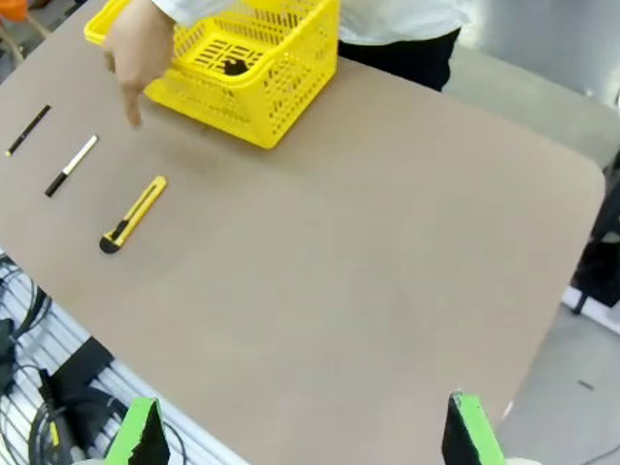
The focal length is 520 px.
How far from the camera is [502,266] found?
0.626 m

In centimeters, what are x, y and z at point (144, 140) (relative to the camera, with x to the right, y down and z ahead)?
(-27.8, -15.7, 83.2)

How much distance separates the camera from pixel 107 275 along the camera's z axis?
2.350ft

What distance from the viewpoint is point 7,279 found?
0.924 metres

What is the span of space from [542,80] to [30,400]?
206.2 cm

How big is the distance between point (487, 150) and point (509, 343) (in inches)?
11.19

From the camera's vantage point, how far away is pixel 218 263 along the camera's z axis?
695 mm

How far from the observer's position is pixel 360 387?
1.920 feet

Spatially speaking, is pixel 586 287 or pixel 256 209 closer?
pixel 256 209

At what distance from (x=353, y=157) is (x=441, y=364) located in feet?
1.056

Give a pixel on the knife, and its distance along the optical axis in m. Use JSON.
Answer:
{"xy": [132, 215], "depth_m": 0.746}

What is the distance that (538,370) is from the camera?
142.5 centimetres

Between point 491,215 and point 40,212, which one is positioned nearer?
point 491,215

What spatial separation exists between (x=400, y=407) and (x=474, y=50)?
1867 millimetres

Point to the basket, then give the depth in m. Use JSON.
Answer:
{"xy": [273, 84], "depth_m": 0.653}

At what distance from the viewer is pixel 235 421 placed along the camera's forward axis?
0.588 meters

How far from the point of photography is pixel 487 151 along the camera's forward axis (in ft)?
2.328

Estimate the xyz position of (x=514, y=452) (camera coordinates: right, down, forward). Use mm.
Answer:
(594, 632, 1324)
